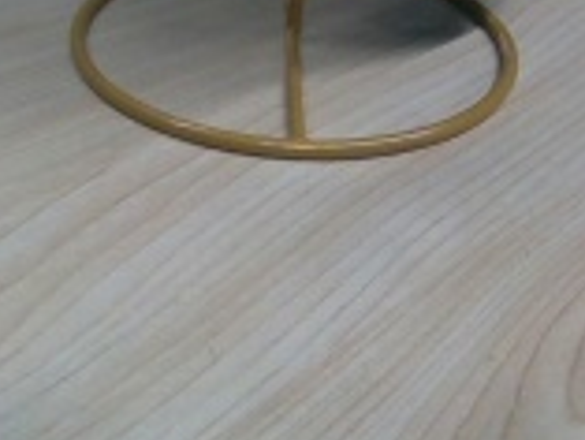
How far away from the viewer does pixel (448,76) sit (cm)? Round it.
28cm.
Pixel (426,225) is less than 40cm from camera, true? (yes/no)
Yes.
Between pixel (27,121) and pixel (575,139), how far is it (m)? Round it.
0.17m.
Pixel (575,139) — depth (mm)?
255mm.
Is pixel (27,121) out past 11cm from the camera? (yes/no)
Yes.
